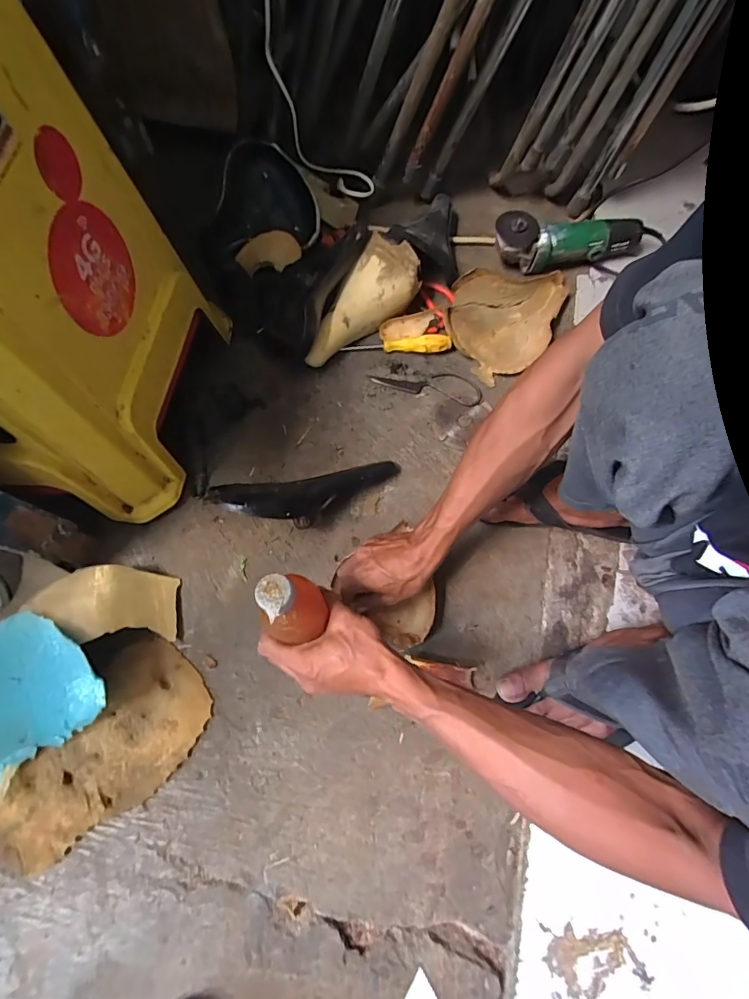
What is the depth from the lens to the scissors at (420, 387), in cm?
72.8
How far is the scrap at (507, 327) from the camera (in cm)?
75.7
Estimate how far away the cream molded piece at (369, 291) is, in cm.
72.2
